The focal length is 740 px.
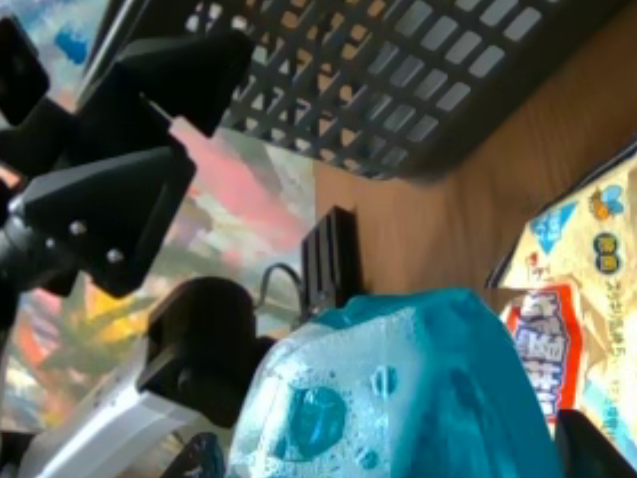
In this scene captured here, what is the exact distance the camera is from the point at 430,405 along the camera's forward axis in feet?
0.262

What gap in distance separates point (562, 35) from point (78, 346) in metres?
1.217

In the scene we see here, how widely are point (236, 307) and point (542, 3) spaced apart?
293mm

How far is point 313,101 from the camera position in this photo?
524 mm

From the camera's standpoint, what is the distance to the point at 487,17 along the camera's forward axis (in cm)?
47.6

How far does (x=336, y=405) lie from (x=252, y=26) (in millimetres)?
418

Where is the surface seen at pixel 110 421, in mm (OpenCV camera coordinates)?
(-143, 127, 529)

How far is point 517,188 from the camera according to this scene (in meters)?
0.507

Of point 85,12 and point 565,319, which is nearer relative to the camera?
point 565,319

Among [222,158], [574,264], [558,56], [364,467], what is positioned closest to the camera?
[364,467]

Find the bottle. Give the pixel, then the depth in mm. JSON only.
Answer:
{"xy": [386, 453], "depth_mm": 76}

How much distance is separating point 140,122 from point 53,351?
118.8 centimetres

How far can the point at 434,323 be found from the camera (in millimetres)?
89

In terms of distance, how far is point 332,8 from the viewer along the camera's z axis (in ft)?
1.516

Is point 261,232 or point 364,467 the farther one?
point 261,232

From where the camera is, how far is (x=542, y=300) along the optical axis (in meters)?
0.366

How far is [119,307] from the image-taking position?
1.423 meters

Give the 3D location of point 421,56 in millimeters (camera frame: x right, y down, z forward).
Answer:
(71, -124, 496)
